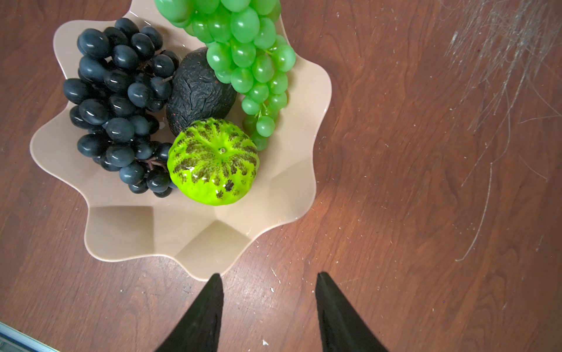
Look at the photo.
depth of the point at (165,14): 0.119 meters
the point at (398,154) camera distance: 0.232 meters
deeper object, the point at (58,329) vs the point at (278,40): The point at (58,329)
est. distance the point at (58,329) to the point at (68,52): 0.280 meters
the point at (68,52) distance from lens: 0.172 meters
